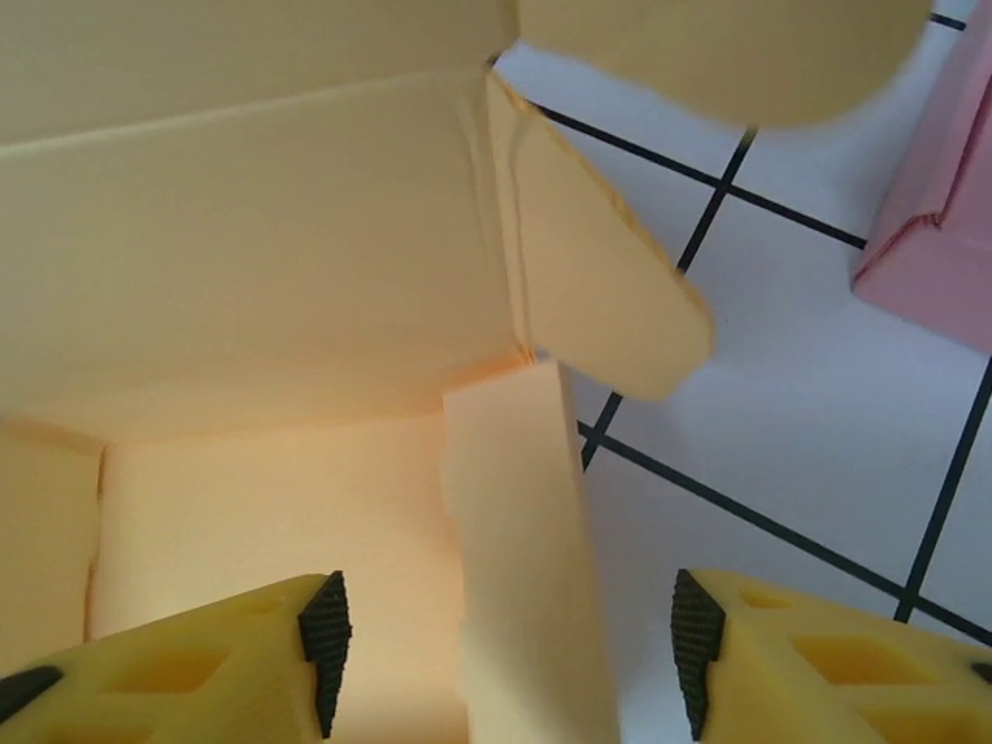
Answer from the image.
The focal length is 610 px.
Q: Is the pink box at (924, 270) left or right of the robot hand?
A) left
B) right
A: B
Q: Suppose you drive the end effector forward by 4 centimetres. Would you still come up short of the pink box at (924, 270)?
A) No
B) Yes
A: B
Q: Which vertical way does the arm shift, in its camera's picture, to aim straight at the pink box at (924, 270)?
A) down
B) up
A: B
